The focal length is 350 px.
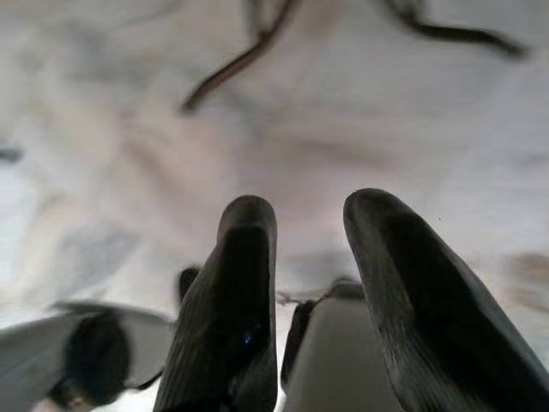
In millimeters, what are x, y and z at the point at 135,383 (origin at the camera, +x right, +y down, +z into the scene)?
(-151, 197, 375)

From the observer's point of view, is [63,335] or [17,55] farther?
[17,55]

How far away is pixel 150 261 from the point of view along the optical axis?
69.0 cm

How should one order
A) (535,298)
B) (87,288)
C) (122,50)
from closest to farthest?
(535,298)
(87,288)
(122,50)

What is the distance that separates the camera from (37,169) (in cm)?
81.6

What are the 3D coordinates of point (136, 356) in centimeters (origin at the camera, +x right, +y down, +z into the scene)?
(-14.6, 16.4, 36.6)

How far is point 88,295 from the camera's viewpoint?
27.78 inches

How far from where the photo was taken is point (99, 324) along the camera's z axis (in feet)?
1.035

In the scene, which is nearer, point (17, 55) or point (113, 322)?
point (113, 322)

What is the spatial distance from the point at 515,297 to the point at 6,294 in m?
1.000

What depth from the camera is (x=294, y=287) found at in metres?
0.623

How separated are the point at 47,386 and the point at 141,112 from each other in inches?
25.05

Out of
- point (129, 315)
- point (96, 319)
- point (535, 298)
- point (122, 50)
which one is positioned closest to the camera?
point (96, 319)

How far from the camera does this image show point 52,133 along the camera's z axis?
82.3 cm

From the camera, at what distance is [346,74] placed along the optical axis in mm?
747

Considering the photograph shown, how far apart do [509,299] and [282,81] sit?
0.589 meters

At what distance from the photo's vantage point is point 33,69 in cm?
84.9

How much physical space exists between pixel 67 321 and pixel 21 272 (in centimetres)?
60.3

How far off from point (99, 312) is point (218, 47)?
64.5 cm

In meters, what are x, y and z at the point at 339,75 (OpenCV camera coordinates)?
(0.138, -0.270, 0.747)

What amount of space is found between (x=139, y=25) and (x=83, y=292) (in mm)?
616

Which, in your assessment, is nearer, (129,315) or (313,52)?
(129,315)

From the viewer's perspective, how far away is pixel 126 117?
2.611 ft
